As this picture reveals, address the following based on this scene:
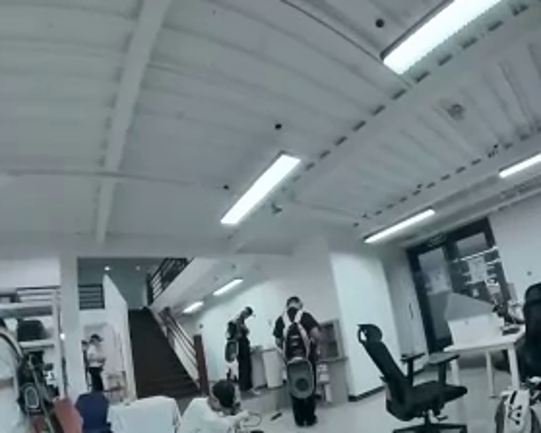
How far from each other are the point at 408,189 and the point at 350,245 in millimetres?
1418

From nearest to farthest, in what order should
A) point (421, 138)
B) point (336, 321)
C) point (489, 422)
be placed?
1. point (489, 422)
2. point (421, 138)
3. point (336, 321)

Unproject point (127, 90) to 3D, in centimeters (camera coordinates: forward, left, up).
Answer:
(196.9, 95.2, 92.1)

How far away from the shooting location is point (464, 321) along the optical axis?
220.7 cm

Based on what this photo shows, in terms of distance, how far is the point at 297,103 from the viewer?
2.718 metres

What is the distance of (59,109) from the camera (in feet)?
6.756

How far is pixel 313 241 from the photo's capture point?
520.5 centimetres

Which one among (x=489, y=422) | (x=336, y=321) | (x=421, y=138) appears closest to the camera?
(x=489, y=422)

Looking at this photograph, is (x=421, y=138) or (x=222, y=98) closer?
(x=222, y=98)

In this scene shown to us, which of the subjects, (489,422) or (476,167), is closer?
(489,422)

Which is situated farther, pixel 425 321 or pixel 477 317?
pixel 425 321

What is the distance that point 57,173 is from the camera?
98.63 inches

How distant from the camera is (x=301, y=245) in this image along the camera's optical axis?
5388 mm

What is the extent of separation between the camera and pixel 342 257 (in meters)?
5.114

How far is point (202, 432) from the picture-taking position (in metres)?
1.717

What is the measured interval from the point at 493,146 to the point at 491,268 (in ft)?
7.055

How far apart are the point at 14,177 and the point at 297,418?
13.421 ft

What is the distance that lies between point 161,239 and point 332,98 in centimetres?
312.4

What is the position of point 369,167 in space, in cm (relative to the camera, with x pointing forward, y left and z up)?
(389.9, -126.2, 65.6)

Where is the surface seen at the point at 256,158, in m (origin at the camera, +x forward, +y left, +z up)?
(3.311, 0.141, 0.631)

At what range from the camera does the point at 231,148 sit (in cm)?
309.5

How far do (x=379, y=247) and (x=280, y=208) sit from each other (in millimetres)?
3041

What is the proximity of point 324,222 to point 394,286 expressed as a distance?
1.905 m
